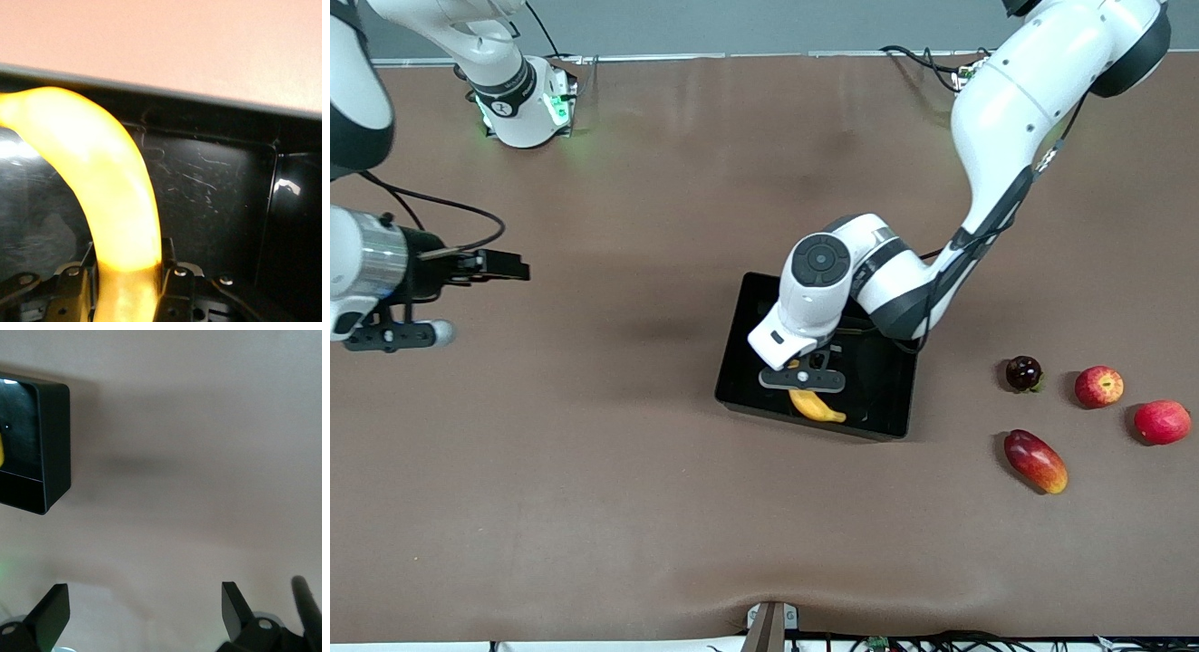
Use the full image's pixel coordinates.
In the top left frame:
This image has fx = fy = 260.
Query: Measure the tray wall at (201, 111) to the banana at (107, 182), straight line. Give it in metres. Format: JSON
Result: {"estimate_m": 0.077}
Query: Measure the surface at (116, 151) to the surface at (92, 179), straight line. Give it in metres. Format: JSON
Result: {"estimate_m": 0.016}
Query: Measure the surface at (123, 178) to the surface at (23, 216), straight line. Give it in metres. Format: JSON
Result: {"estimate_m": 0.149}
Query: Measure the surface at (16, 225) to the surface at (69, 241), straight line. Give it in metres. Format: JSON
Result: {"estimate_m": 0.047}
